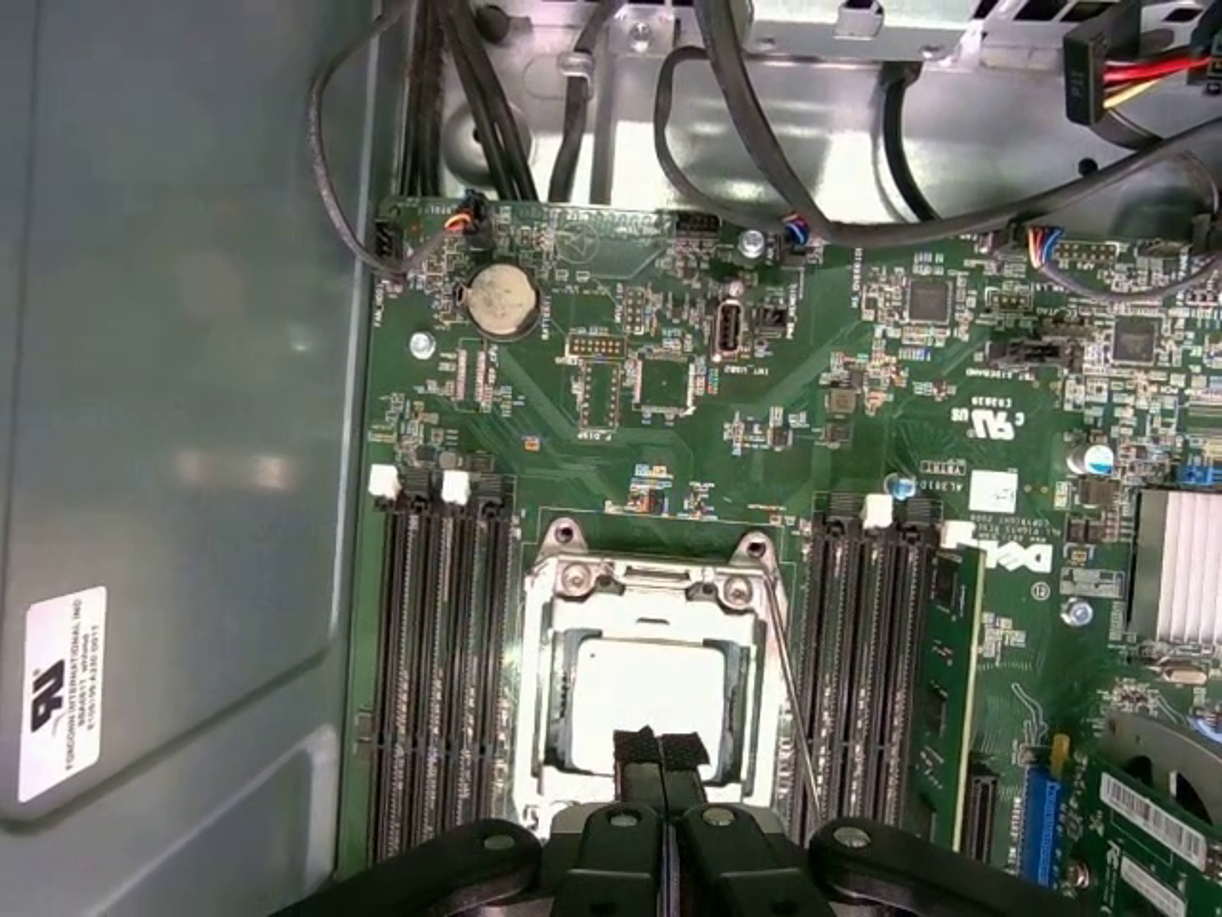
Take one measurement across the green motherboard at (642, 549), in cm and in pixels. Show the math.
Actual size ≈ 22.6 cm
Edges: (357, 535), (1133, 574)
Size in pixels = sqrt((1133 - 357)^2 + (574 - 535)^2) = 777 px
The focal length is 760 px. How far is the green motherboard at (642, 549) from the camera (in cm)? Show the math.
Distance from the camera = focal length * actual size / size in pixels = 760 * 22.6 / 777 = 22.1 cm
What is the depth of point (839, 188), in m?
0.230
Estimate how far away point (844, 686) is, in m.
0.216
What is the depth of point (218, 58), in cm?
14.7
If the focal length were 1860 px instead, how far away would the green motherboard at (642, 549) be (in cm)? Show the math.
Distance from the camera = focal length * actual size / size in pixels = 1860 * 22.6 / 777 = 54.1 cm
